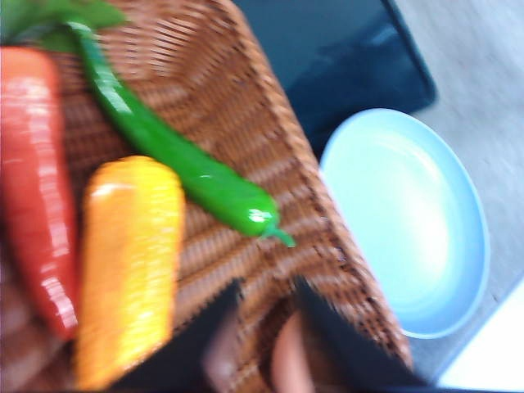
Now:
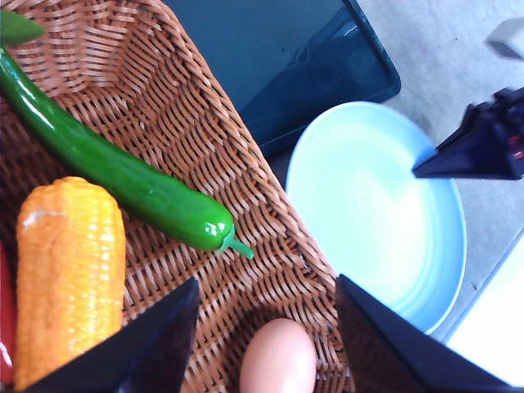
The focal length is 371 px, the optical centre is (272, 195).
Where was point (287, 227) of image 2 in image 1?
[328, 220]
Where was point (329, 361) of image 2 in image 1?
hidden
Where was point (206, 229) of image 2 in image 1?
[251, 215]
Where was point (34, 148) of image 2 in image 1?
[101, 127]
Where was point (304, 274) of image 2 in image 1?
[339, 266]
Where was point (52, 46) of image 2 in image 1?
[124, 34]
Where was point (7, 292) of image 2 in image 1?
[76, 255]
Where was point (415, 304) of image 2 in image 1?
[437, 310]
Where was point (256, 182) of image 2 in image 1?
[302, 176]
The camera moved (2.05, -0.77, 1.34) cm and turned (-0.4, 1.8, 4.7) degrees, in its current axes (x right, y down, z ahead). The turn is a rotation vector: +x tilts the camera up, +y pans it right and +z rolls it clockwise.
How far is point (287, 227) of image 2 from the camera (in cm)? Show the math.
Same point in image 1: (328, 220)
Lens distortion: small
With the camera's turn undone = (328, 220) rotated by (0.4, -1.8, -4.7) degrees = (318, 213)
Parallax in x = 318 - 287 = 31 px
Pixels from centre = 318 - 272 = 46 px
Depth = (focal length · move right - pixels from centre · move ahead) / parallax = (371 · 2.05 - 46 · 1.34) / 31 = (760.55 - 61.64) / 31 = 698.91 / 31 = 22.5 cm
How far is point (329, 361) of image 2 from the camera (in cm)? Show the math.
Same point in image 1: hidden, so can't triangulate
Estimated depth ≈ 23.8 cm
